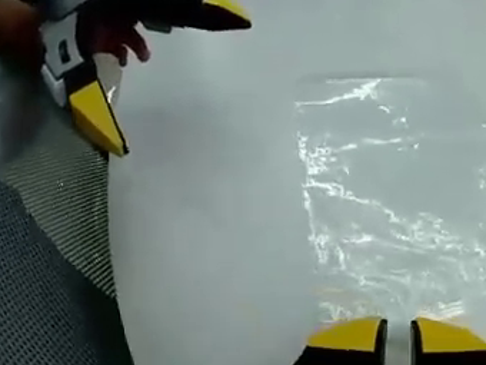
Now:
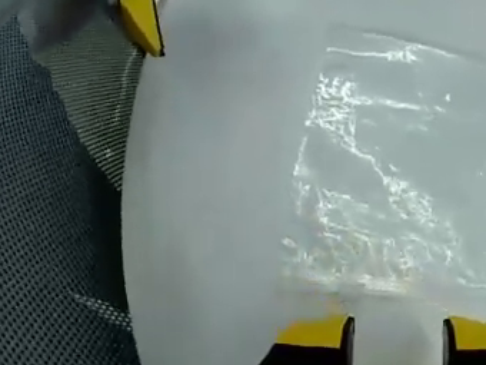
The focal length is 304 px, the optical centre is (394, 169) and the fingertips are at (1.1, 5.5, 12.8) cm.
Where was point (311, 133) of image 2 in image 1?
[305, 192]
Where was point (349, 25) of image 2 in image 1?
[309, 76]
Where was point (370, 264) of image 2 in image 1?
[414, 299]
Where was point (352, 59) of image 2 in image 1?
[323, 109]
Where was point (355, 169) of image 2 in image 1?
[363, 214]
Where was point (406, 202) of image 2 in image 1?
[425, 231]
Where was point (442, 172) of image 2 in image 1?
[439, 193]
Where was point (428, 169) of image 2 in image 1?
[425, 194]
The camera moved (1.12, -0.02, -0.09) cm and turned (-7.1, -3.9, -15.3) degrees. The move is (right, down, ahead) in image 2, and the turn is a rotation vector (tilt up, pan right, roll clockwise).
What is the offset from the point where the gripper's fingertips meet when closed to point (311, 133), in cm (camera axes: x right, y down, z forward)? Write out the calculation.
Same point in image 1: (305, 192)
Lens distortion: small
Corrected for the turn = (305, 192) rotated by (7.1, 3.9, 15.3) degrees = (329, 133)
Shift in x = 329 - 311 = 18 px
Pixels from centre = 329 - 394 = -65 px
Depth = (focal length × move right - pixels from centre × move ahead) / shift = (304 × 1.12 - (-65) × (-0.09)) / 18 = (340.48 - 5.85) / 18 = 334.63 / 18 = 18.6 cm
Right of the camera ≈ -5.2 cm
Down from the camera ≈ -2.3 cm
Offset = (right, down, depth) - fingertips = (-5.2, -2.3, 18.6) - (1.1, 5.5, 12.8) = (-6.3, -7.8, 5.8) cm
Between the fingers? no
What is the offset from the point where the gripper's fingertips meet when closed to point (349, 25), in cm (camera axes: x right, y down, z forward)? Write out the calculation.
Same point in image 1: (309, 76)
Lens distortion: too large to triangulate
Estimated depth ≈ 27.7 cm
Right of the camera ≈ -4.5 cm
Down from the camera ≈ -14.5 cm
Offset = (right, down, depth) - fingertips = (-4.5, -14.5, 27.7) - (1.1, 5.5, 12.8) = (-5.6, -20.0, 14.9) cm
Between the fingers? no
